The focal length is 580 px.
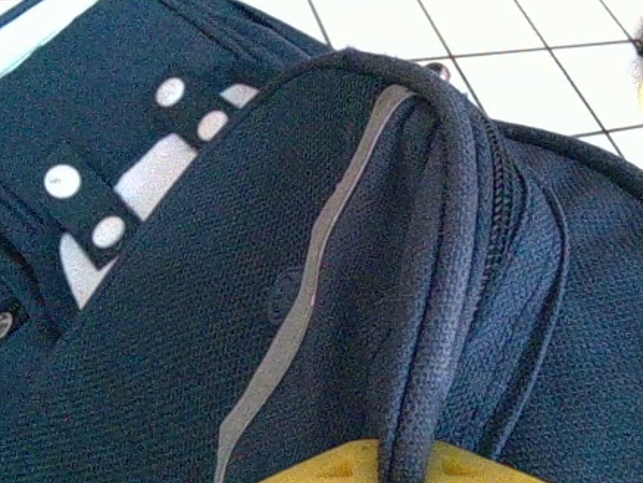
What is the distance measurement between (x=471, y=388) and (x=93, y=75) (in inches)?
10.88

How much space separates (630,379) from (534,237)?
36mm

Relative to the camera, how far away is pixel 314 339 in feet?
0.433

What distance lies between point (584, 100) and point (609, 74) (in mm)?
52

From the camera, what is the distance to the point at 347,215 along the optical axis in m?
0.129

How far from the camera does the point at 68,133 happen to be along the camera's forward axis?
0.997 ft

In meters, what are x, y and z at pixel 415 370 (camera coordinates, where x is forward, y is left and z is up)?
(0.081, -0.013, -0.018)

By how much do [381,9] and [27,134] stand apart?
317mm

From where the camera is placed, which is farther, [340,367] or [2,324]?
[2,324]

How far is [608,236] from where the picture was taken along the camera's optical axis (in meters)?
0.126

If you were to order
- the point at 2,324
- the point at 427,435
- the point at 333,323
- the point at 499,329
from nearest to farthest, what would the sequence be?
the point at 427,435 < the point at 499,329 < the point at 333,323 < the point at 2,324

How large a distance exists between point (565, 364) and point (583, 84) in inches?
17.60

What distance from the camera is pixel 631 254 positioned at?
4.88 inches

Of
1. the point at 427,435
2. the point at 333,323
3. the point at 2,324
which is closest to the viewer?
the point at 427,435

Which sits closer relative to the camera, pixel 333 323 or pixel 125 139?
pixel 333 323

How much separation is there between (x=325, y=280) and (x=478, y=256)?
0.045m

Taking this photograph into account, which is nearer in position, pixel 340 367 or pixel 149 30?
pixel 340 367

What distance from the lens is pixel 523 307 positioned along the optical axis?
11.1 centimetres

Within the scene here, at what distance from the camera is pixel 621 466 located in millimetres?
105

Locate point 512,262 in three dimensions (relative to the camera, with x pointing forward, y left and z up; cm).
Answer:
(10.7, -3.6, -0.4)

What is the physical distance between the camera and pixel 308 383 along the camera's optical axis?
0.425 ft

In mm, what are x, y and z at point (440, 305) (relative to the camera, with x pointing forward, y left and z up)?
(83, -17, -9)

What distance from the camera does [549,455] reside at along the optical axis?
0.107 meters
